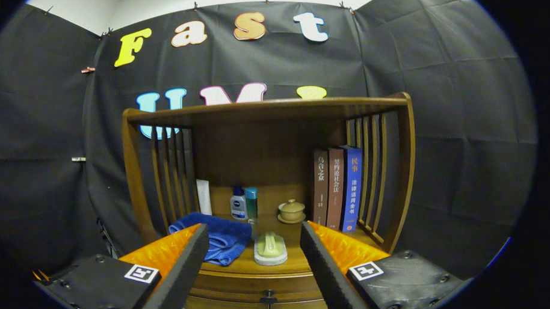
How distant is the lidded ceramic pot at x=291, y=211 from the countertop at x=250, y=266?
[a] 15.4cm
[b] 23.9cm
b
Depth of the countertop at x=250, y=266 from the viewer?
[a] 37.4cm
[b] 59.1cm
a
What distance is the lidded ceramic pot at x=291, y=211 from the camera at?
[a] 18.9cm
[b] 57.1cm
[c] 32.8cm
b
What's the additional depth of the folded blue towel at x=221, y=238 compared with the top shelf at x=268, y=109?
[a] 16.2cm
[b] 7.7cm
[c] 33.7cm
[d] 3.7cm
b
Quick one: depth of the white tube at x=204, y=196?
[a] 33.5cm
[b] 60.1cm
b
